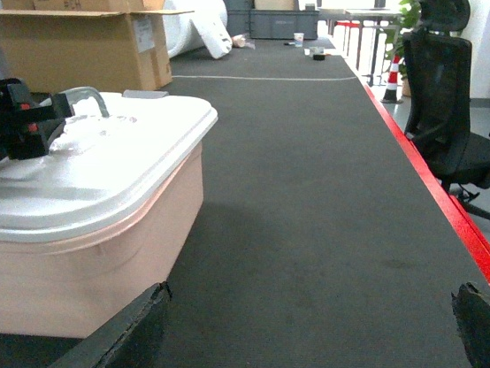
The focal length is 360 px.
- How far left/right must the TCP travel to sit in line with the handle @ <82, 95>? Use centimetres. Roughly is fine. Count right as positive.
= -23
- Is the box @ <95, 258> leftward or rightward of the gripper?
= left
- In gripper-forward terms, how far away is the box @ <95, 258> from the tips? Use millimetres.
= 135
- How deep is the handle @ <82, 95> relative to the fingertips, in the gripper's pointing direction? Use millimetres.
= 315
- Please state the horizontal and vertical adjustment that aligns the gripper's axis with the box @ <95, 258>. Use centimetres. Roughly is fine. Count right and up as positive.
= -15, -9
